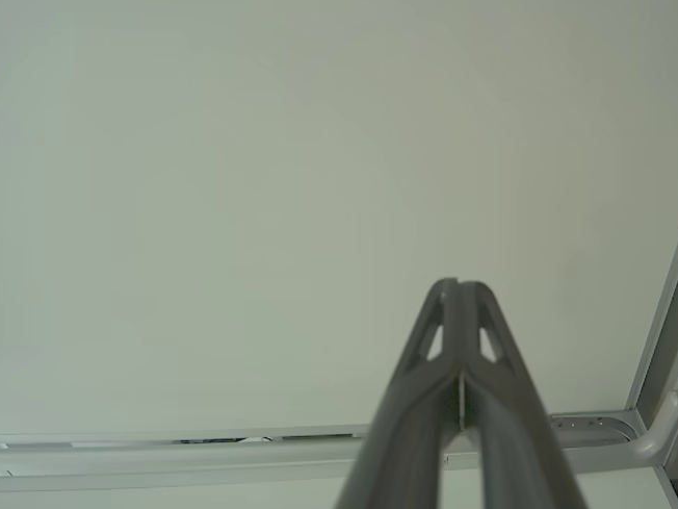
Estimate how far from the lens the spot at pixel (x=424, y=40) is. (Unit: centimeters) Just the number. 58
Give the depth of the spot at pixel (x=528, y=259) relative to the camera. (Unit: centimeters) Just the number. 72
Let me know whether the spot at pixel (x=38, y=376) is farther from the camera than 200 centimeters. No.
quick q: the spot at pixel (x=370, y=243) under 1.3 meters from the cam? Yes.
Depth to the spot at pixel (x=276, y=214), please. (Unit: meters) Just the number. 0.72
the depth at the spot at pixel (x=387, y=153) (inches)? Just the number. 26
